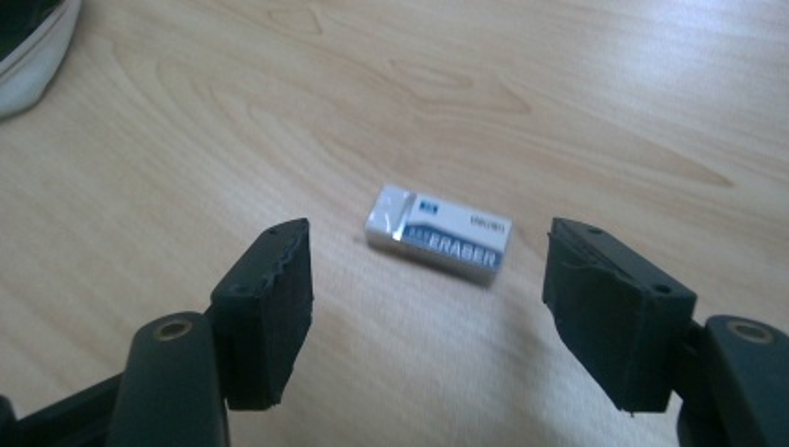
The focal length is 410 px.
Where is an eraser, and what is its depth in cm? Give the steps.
Location: (445, 233)
Edges: (372, 210), (503, 253)
Span in pixels = sqrt((503 - 372)^2 + (253 - 210)^2) = 138 px
True span ≈ 4.3 cm
Depth = focal length * true span / span in pixels = 410 * 4.3 / 138 = 12.8 cm
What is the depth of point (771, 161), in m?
0.139
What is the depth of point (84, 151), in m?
0.161
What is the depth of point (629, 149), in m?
0.145
